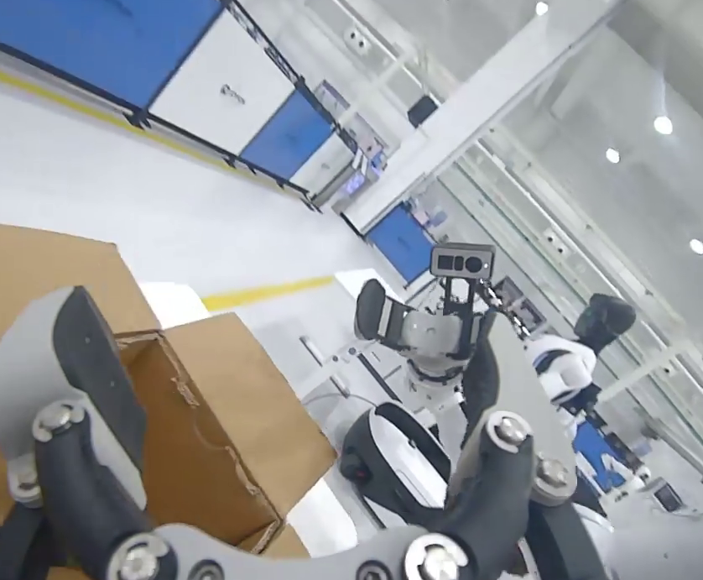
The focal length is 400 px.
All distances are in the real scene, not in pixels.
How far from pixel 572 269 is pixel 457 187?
2.22m

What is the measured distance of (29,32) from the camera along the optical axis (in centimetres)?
181.5

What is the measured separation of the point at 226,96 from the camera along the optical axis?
3.31 meters

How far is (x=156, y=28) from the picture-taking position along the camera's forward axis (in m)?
2.36

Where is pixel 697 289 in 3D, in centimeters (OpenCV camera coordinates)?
(490.4, -0.8, 614.7)

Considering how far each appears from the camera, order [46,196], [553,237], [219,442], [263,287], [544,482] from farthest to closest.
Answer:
[553,237], [263,287], [46,196], [219,442], [544,482]

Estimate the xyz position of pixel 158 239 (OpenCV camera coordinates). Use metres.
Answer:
(-1.051, -0.280, 2.066)

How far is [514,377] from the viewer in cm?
10.8

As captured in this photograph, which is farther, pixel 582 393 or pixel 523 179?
pixel 523 179

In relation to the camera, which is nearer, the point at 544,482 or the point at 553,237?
the point at 544,482

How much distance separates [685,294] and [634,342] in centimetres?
99.3

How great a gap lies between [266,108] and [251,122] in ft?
0.63

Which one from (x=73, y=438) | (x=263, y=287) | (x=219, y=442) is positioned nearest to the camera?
(x=73, y=438)

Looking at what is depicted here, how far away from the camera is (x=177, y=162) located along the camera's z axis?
115.87 inches

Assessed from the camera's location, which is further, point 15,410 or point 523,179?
point 523,179

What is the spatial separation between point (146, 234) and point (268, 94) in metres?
2.28

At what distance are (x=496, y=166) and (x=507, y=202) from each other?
0.62 metres

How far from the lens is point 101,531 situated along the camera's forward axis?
2.23 inches

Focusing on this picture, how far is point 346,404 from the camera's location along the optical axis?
8.149 ft

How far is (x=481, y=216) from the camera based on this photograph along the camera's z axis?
6962 millimetres

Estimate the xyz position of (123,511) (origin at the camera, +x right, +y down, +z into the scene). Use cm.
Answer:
(-3.8, 3.8, 6.1)

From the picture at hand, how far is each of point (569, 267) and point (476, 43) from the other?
143.90 inches

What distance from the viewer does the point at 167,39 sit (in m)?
2.48
